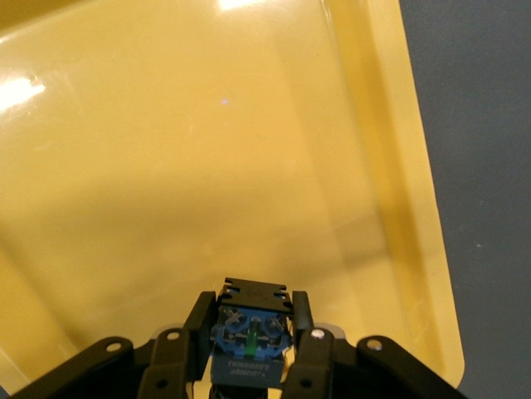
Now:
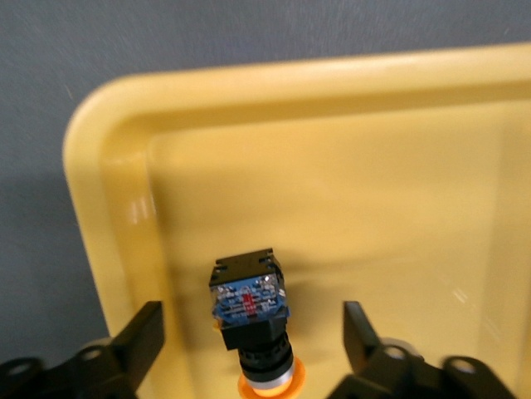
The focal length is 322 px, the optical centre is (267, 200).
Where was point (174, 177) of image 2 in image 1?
out of view
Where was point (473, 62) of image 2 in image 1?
out of view
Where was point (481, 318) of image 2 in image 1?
[321, 191]
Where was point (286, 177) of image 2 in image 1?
[49, 91]
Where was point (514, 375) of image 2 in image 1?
[380, 241]
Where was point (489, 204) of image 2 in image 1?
[275, 65]
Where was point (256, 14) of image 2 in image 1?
out of view
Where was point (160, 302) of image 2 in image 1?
on the gripper
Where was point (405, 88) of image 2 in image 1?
out of view
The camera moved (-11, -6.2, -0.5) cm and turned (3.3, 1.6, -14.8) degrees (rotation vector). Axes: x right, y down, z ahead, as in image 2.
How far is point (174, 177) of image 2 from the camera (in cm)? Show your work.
In image 1: out of view, so can't triangulate
Depth by eye: about 16.5 cm
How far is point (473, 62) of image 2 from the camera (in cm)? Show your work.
In image 1: out of view, so can't triangulate
Depth by eye: about 13.3 cm
